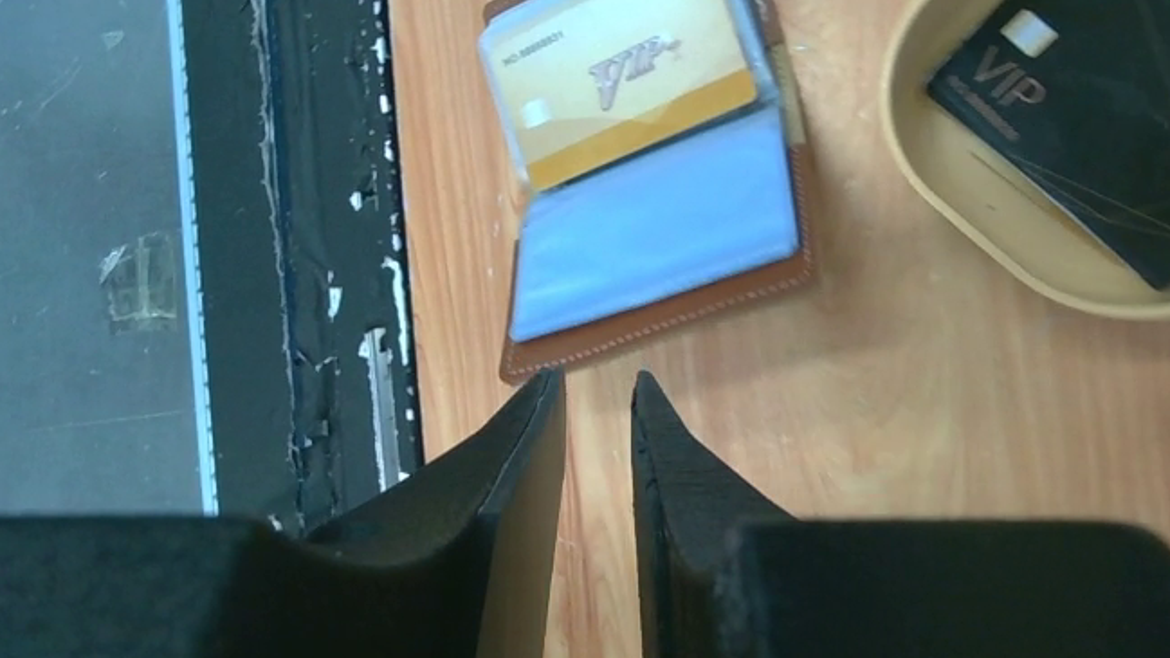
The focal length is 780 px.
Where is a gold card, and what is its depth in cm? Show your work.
Position in the image: (622, 67)
Edges: (504, 114), (731, 16)
Span in the image = √((731 - 504)² + (114 - 16)²) = 247 px
Real span ≈ 8.6 cm
Depth = focal length × real span / span in the image = 780 × 8.6 / 247 = 27.2 cm
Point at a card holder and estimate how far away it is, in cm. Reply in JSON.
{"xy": [666, 238], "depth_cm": 23.0}
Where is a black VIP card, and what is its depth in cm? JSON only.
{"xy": [1158, 134], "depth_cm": 20.1}
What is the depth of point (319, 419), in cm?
33.6
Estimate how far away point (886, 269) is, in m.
0.24
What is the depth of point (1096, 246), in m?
0.21
